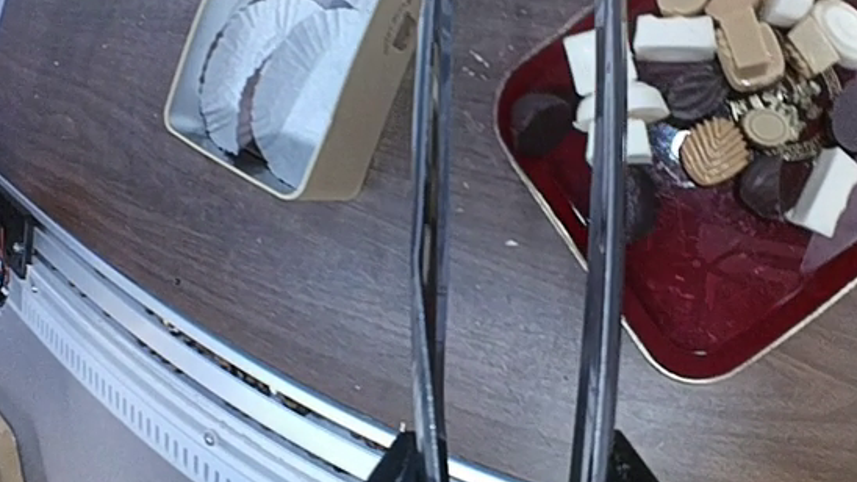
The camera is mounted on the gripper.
**If the photo were rotated a quarter turn counterclockwise, would the red tray at x=724, y=282 end up nearer the top or bottom?**
top

**With pixel columns counted from the left edge, is the centre column minus the red tray at x=724, y=282's column positive or negative?**
negative

